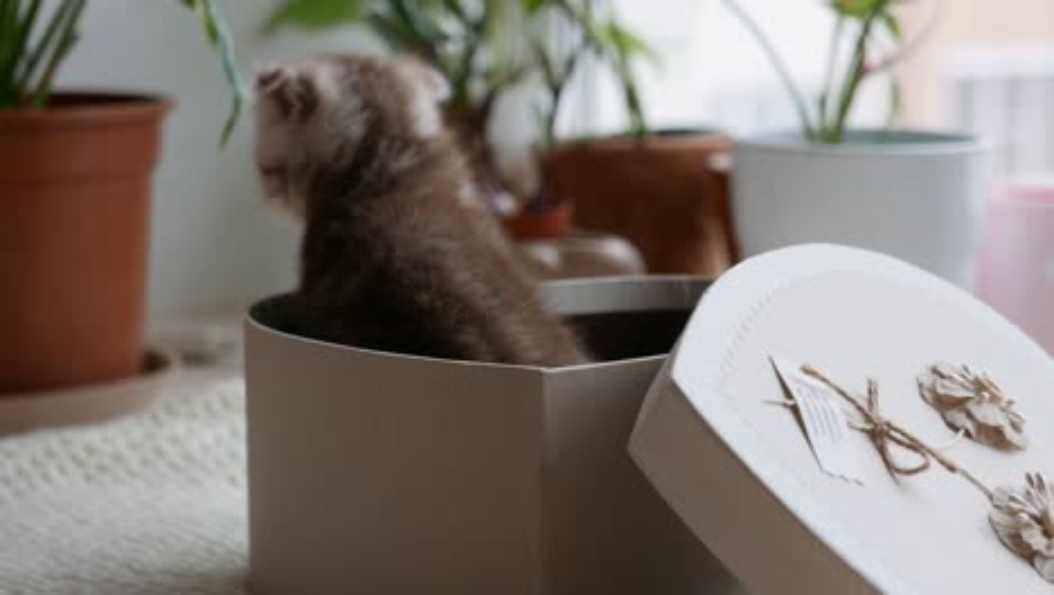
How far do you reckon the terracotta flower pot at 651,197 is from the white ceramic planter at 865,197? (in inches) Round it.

Roughly 13 inches.

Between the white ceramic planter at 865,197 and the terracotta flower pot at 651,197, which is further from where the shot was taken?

The terracotta flower pot is the more distant one.

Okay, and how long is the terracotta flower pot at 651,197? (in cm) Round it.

Maybe 14 centimetres.

